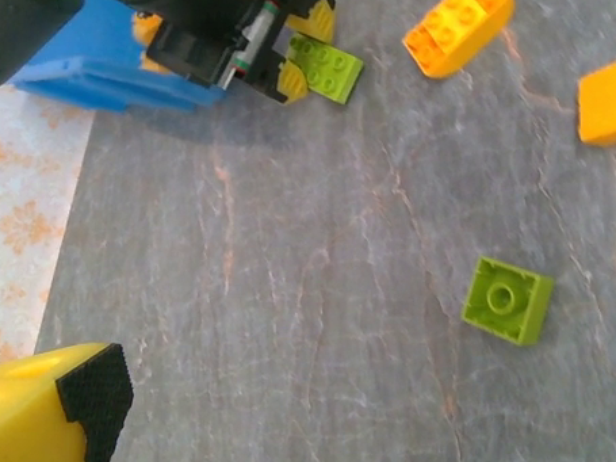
If only the right half of the picture were kept, would the part of the blue bin at (x=85, y=69) be cropped out? Yes.
Suppose a robot must pull the green lego at (x=508, y=297), not push it, so it lines up with the image centre. Which side of the green lego at (x=508, y=297) should the gripper hold, right or left? Left.
